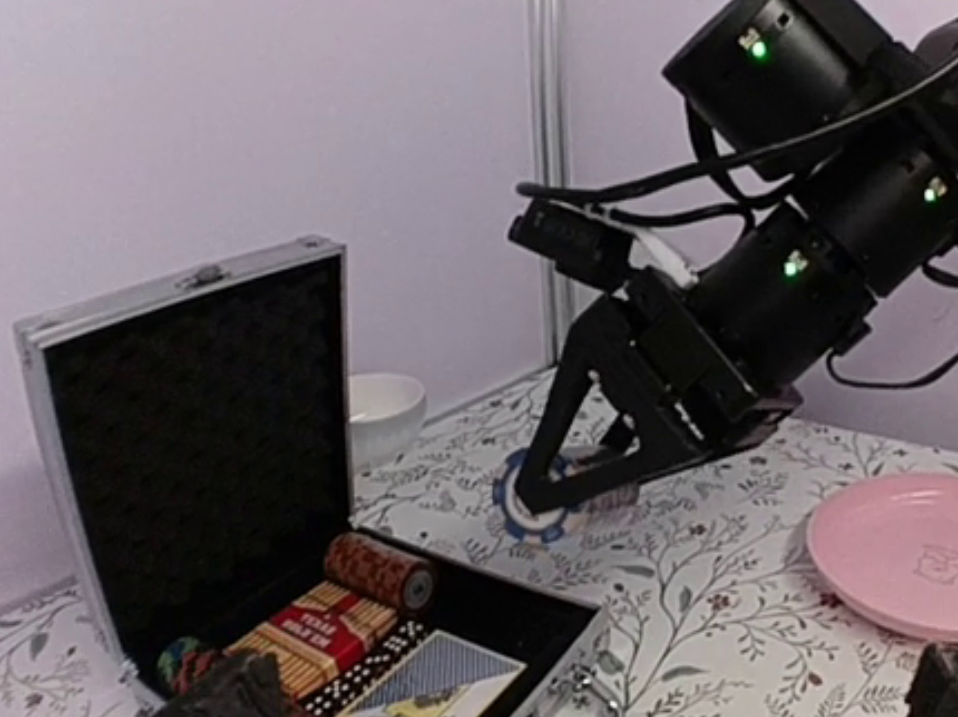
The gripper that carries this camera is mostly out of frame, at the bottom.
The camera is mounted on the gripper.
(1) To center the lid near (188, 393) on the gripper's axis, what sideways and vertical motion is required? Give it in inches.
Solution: left: 8.7, down: 4.3
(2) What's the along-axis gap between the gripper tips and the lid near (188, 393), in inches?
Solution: 10.0
